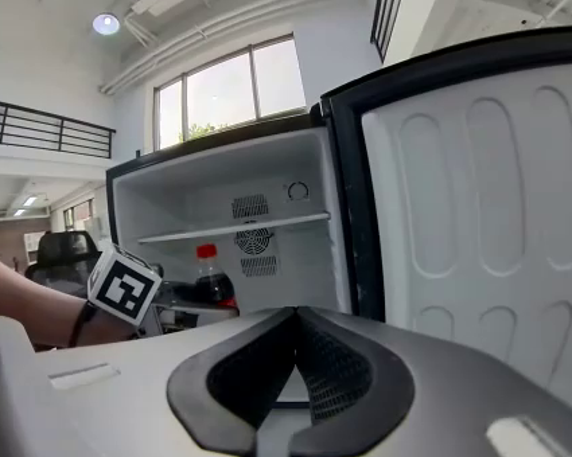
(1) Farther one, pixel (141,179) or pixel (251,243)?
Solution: pixel (251,243)
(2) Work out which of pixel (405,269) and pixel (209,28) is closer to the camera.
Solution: pixel (405,269)
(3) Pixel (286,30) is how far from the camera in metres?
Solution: 2.9
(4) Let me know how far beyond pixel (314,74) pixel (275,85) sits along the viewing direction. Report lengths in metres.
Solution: 0.5
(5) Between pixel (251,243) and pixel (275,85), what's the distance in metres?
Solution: 3.9
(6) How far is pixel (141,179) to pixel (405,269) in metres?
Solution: 0.4
